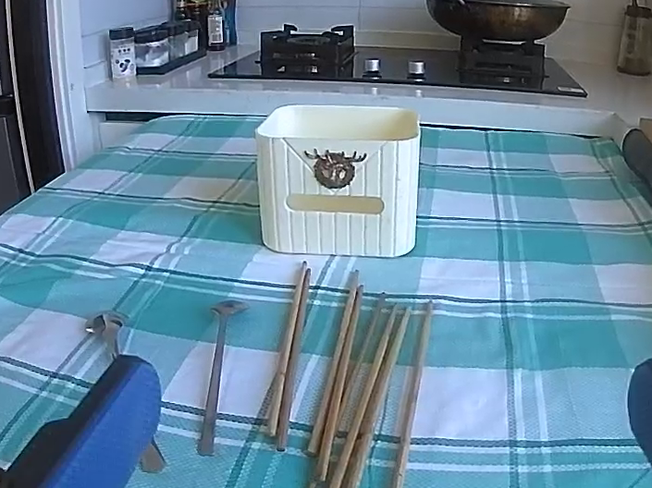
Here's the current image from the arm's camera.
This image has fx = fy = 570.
1. Taking error as where the robot ended minus where it should be, in image x increasing rightward: if it should be at the small metal spoon at x=228, y=308 but ended at the wok at x=501, y=11, is the error negative or positive?
Positive.
2. Would an on-camera flash light the wok at x=501, y=11 more strongly than the small metal spoon at x=228, y=308?
No.
3. Which way do you tap the wok at x=501, y=11, right or left in this view, to open the gap between it and the small metal spoon at x=228, y=308?
Right.
4. With only the camera's flash lighting them and equally reflective surfaces, which should I tell someone will look dimmer, the small metal spoon at x=228, y=308 or the wok at x=501, y=11?
The wok.
